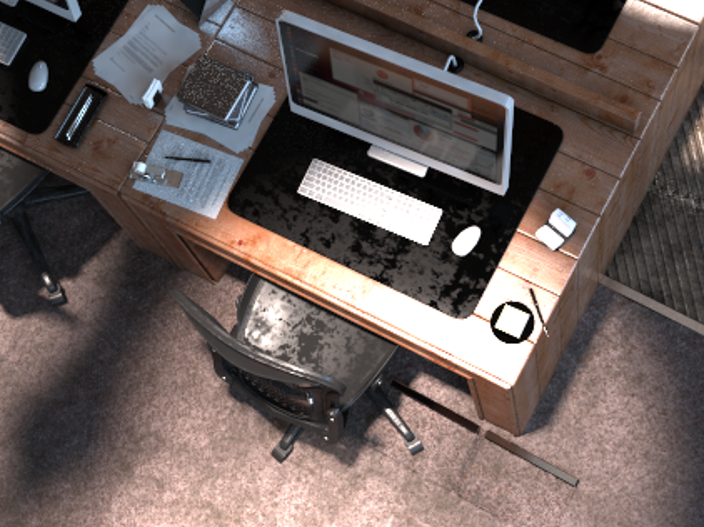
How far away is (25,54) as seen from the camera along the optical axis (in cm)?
483

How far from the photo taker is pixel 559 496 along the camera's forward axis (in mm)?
4872

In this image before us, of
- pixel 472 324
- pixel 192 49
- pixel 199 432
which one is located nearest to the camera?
pixel 472 324

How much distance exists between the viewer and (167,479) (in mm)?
5098

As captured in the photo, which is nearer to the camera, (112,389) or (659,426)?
(659,426)

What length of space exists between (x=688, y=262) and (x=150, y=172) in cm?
187

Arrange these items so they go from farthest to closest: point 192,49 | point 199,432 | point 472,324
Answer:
point 199,432 → point 192,49 → point 472,324

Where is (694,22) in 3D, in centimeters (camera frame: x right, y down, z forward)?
(107, -75, 455)

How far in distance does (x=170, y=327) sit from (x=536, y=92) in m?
1.59

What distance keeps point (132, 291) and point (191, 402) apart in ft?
1.55

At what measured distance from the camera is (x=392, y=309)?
4.40m

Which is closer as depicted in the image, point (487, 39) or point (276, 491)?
point (487, 39)

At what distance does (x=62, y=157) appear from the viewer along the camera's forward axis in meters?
4.71

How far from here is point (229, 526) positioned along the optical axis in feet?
16.5

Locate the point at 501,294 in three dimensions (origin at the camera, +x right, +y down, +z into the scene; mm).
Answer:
(443, 91, 4368)

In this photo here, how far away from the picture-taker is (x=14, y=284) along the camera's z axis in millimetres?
5397

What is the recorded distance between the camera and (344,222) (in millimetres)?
4502

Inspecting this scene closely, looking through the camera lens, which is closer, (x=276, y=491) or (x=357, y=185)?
(x=357, y=185)

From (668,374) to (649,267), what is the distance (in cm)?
39

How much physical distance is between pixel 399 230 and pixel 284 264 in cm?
36

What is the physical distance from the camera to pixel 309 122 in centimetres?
462

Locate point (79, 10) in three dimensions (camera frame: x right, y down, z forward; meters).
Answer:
(-0.86, -0.80, 4.73)

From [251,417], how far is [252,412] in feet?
0.06
